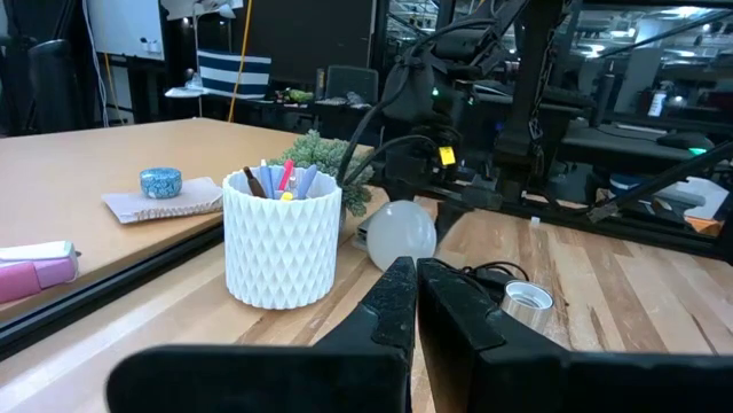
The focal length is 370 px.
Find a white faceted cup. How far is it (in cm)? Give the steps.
Pixel: (281, 234)
Endpoints: (225, 239), (337, 241)
Size in the image = sqrt((337 - 225)^2 + (241 - 239)^2) = 112 px
Physical size ≈ 11.0 cm
Distance = focal length * physical size / size in the image = 370 * 11.0 / 112 = 36.3 cm
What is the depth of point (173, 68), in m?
3.58
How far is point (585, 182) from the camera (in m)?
1.01
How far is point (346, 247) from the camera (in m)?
0.52
